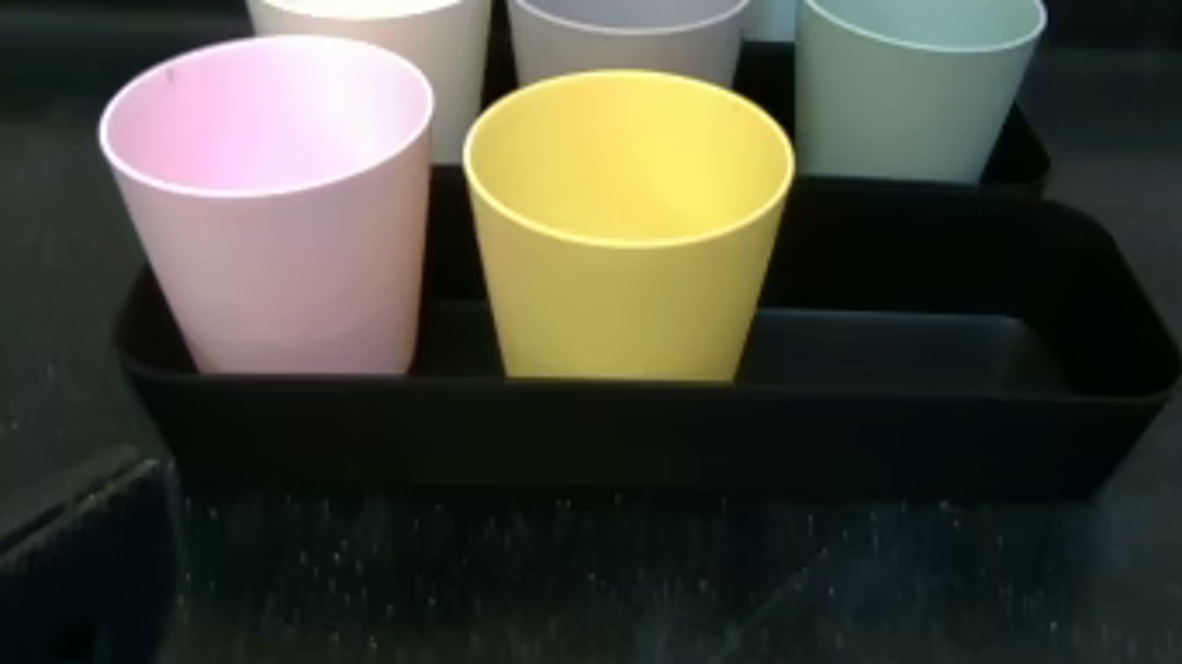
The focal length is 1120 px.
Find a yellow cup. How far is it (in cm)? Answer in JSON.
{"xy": [627, 164], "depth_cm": 29.1}
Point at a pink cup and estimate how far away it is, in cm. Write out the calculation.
Pixel: (267, 136)
Edge pixels: (266, 39), (266, 371)
Apparent span = 371 - 39 = 332 px
Actual span ≈ 8.2 cm
Depth = focal length * actual span / apparent span = 1120 * 8.2 / 332 = 27.7 cm
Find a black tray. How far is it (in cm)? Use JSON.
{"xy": [972, 302], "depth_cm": 33.9}
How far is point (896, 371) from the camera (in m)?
0.33
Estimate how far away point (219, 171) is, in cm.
27.5
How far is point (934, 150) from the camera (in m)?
0.33
